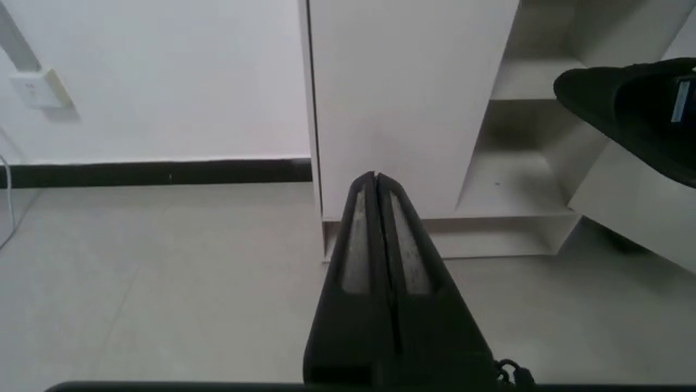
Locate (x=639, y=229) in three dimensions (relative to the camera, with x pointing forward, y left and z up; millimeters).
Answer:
(625, -534, -53)

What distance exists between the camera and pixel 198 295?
0.736m

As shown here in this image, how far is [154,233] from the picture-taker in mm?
842

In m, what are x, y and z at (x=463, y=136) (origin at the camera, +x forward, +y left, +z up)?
(0.571, -0.195, 0.102)

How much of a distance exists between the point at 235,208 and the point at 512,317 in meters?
0.679

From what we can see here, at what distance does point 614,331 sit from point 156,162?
1.099 m

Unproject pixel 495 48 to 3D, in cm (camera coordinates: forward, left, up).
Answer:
(47.5, -20.6, 20.5)

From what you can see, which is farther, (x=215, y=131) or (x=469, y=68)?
(x=215, y=131)

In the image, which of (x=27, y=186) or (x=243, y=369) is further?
(x=27, y=186)

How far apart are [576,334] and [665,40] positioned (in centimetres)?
53.3

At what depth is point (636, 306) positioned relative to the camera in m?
0.736

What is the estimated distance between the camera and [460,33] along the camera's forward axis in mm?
461

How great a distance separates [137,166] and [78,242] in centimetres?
22.0

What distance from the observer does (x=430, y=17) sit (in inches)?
17.59

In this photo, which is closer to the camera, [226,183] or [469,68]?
[469,68]

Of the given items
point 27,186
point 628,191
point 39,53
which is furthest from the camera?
point 27,186

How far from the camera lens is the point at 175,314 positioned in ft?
2.323

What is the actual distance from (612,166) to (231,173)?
82.8 centimetres

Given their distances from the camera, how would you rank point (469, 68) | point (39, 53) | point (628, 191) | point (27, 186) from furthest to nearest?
point (27, 186)
point (39, 53)
point (628, 191)
point (469, 68)

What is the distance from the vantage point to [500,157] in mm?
817

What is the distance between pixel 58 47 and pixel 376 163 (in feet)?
2.284

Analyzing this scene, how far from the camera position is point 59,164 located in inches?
35.07

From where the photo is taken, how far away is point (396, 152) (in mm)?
585
